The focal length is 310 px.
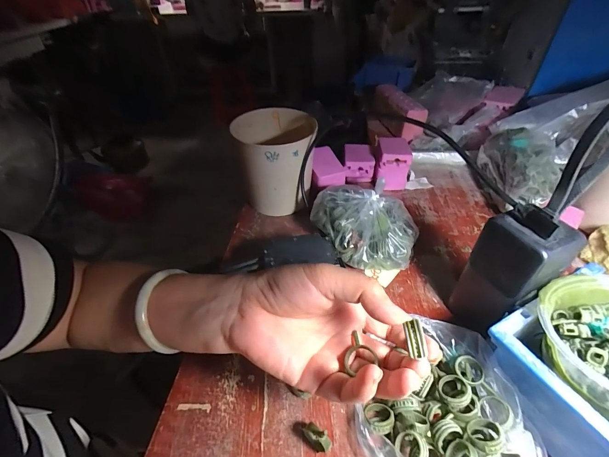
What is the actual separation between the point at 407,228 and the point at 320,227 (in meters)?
0.106

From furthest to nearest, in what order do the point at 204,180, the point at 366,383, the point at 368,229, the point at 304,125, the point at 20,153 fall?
the point at 204,180, the point at 20,153, the point at 304,125, the point at 368,229, the point at 366,383

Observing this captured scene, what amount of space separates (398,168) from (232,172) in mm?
1670

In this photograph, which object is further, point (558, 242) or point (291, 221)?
point (291, 221)

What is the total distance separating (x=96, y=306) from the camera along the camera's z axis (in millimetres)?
269

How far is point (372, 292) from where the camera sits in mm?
194

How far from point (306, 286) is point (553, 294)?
0.202 m

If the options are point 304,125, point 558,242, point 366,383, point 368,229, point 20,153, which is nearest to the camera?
point 366,383

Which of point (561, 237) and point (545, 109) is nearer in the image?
point (561, 237)

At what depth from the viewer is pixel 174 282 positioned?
0.255 metres

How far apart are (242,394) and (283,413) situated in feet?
0.134

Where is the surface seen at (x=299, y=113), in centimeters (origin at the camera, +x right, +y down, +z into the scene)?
(-0.7, -16.7, 44.6)

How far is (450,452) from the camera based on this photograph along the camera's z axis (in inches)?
8.90

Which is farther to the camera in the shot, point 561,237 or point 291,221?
point 291,221

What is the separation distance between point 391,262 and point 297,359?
0.632ft

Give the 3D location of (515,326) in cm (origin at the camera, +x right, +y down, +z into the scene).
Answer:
(16.2, 7.5, 23.7)

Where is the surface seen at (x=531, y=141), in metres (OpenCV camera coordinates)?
(0.299, -0.115, 0.405)

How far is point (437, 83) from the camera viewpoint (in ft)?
2.267

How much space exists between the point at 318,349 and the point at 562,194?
0.212m

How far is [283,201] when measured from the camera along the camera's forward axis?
1.433 feet

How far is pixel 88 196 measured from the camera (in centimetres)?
153.5

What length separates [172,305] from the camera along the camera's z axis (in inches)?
9.39

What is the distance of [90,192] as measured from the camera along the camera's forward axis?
1.540 metres
